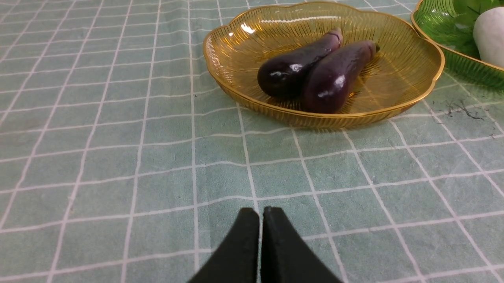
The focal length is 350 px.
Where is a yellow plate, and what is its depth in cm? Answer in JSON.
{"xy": [272, 30], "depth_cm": 45.6}
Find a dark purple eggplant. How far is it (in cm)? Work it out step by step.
Position in the image: (333, 76)
Opposite edges: (318, 62), (354, 85)
Span in the image = √((354 − 318)² + (85 − 62)²) = 43 px
Real span ≈ 4.1 cm
Depth = focal length × real span / span in the image = 350 × 4.1 / 43 = 33.4 cm
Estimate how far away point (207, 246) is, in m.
0.246
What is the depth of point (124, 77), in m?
0.419
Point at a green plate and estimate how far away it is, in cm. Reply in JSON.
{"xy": [433, 15], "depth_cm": 46.4}
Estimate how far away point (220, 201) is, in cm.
27.5
